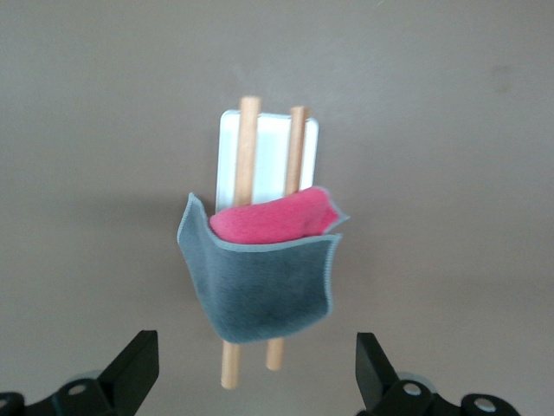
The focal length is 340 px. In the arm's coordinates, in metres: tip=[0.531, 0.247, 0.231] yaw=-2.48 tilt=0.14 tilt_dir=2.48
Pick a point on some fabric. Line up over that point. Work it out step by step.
Fabric: pixel (260, 292)
Where the gripper would land: (262, 263)
Gap right in the image ≈ -0.002 m
Gap up in the image ≈ -0.025 m
Image right, in the arm's axes = (cos(yaw), sin(yaw)) = (cos(-2.48), sin(-2.48)) = (-0.789, -0.614)
Image up, in the arm's axes = (-sin(yaw), cos(yaw)) = (0.614, -0.789)
Move = gap right × image right + gap up × image up = -0.002 × (-0.789, -0.614) + (-0.025) × (0.614, -0.789) = (-0.014, 0.021) m
Target = tip + move = (0.531, 0.247) + (-0.014, 0.021) = (0.517, 0.268) m
Distance to move = √((-0.014)² + 0.021²) = 0.025 m
Lined up to begin with (within 0.02 m)? 0.025 ≥ 0.02, so no
